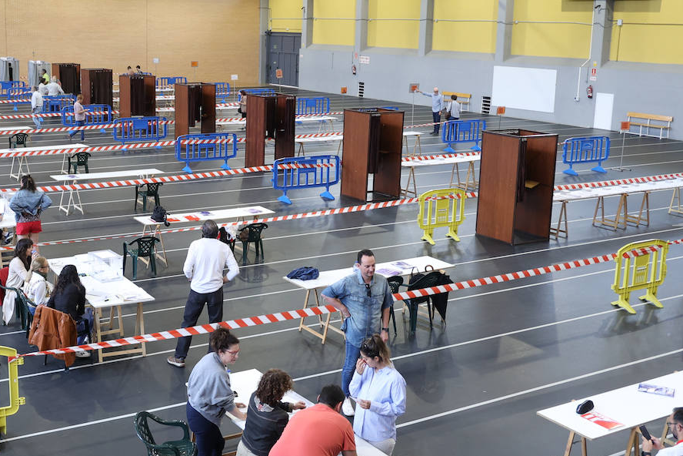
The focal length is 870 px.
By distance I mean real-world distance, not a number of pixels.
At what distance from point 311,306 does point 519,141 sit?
594 centimetres

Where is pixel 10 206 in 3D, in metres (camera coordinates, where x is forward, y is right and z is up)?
(12.99, -5.09, 0.33)

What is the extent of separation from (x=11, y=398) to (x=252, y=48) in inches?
1733

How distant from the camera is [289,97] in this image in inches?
918

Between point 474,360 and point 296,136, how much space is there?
15222 millimetres

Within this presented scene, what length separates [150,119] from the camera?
94.9 feet

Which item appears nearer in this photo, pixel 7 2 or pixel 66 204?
pixel 66 204

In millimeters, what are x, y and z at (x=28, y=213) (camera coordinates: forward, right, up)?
(12930, -4778, 223)

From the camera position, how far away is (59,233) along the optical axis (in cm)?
1591

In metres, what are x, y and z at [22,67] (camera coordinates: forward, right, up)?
(41.41, -15.52, 7.83)

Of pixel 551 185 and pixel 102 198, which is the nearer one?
pixel 551 185

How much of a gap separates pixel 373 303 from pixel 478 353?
2848 millimetres

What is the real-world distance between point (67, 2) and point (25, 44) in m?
2.96

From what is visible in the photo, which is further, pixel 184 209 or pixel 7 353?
pixel 184 209

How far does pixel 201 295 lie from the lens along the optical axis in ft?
31.4

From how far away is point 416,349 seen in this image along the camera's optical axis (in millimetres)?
10821

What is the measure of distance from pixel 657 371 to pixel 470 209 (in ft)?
29.8

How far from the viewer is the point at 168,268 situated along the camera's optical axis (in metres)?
13.9

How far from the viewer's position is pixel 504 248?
625 inches

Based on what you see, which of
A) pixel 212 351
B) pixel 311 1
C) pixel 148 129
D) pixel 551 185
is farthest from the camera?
pixel 311 1

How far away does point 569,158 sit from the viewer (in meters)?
23.7

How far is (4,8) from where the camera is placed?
40491 mm

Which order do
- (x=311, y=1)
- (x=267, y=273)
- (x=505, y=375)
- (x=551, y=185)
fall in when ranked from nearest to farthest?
(x=505, y=375)
(x=267, y=273)
(x=551, y=185)
(x=311, y=1)
